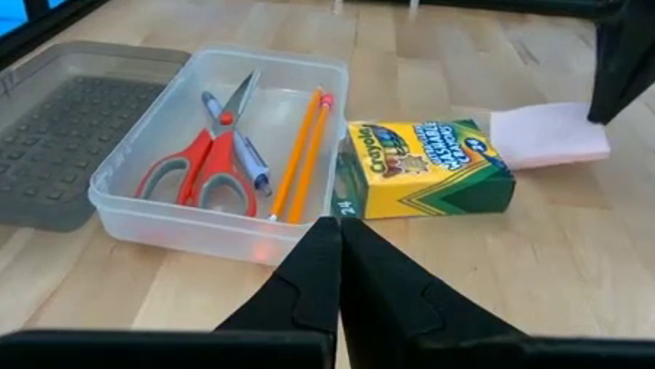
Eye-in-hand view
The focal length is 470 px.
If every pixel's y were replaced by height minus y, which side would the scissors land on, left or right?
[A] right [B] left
B
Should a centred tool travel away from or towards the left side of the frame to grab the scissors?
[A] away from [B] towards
B
